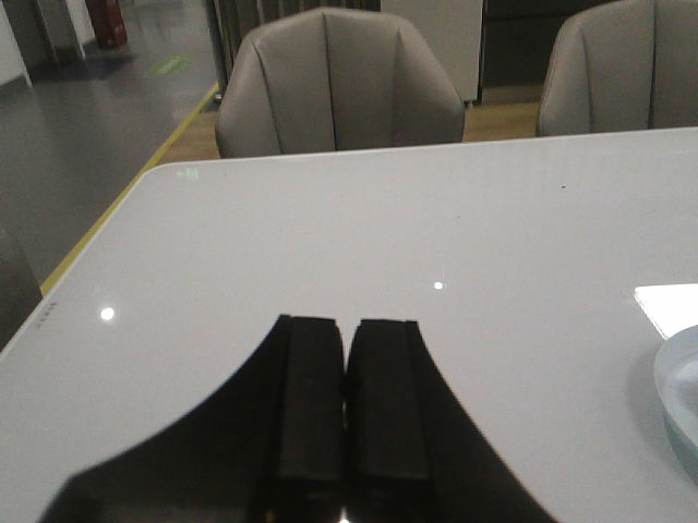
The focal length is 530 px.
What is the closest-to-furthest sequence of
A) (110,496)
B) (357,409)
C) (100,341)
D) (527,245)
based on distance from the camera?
(110,496)
(357,409)
(100,341)
(527,245)

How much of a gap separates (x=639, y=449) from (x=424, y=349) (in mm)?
347

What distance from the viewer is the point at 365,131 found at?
1132 millimetres

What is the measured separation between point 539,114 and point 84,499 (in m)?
0.999

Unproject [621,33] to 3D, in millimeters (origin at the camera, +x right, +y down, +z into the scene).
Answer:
(500, -376, 994)

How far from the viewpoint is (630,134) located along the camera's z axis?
33.82 inches

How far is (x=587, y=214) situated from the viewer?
654 mm

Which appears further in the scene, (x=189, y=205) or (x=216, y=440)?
(x=189, y=205)

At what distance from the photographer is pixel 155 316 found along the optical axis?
21.15 inches

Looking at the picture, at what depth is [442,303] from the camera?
523 millimetres

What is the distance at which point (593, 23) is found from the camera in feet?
3.262

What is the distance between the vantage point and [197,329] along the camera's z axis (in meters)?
0.514

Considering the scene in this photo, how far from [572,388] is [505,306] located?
0.109 metres

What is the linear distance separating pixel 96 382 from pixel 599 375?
418mm

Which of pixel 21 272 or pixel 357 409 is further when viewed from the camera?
pixel 21 272

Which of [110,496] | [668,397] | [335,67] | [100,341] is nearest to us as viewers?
[110,496]

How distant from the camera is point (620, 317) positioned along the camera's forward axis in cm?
48.8

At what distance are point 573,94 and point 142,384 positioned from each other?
0.864 m

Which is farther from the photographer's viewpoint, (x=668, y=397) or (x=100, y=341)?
(x=100, y=341)

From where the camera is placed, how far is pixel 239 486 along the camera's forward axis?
6.4cm

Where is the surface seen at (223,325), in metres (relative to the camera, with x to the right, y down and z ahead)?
(-0.123, 0.085, 0.518)

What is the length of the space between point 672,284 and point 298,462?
552mm

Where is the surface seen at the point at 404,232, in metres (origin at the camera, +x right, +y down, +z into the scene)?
(0.066, -0.006, 0.646)
